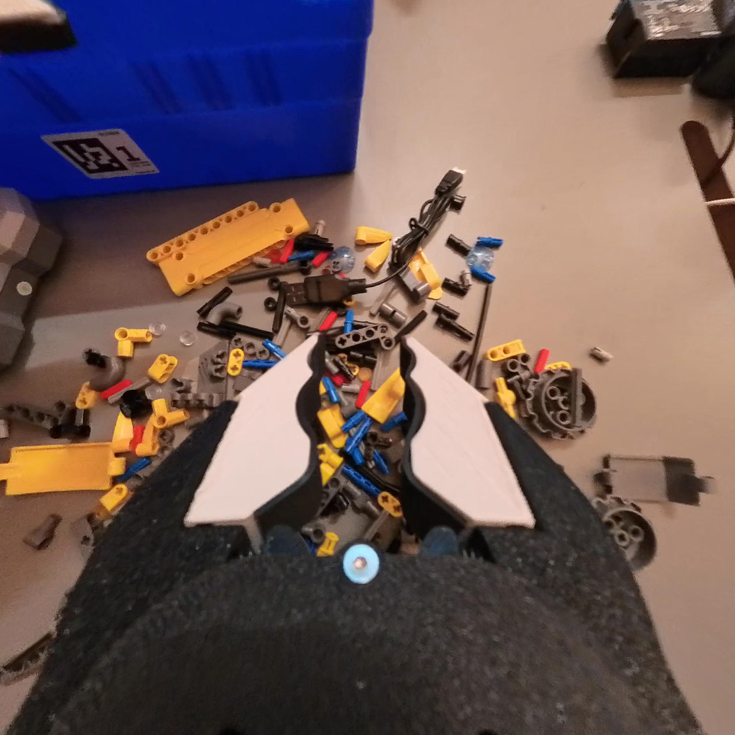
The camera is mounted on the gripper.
What's the depth of point column 296, row 386 in this frame, in millimeters?
About 100 mm.
What's the distance from my viewpoint to point column 360, row 515, in millimeters?
About 167 mm.
quick check: point column 219, row 121 or point column 123, row 642 closer to cam?
Point column 123, row 642.
depth of point column 10, row 107
(Unit: millimeters)
About 134 mm.
Point column 222, row 483 or point column 102, row 239, which one's closer?
Point column 222, row 483.
What's the spatial distance between point column 10, row 107 and point column 360, row 515, in millimeters?
About 248 mm.
Any idea how far point column 222, row 483 is from point column 123, row 642, in millimeters?
About 29 mm.
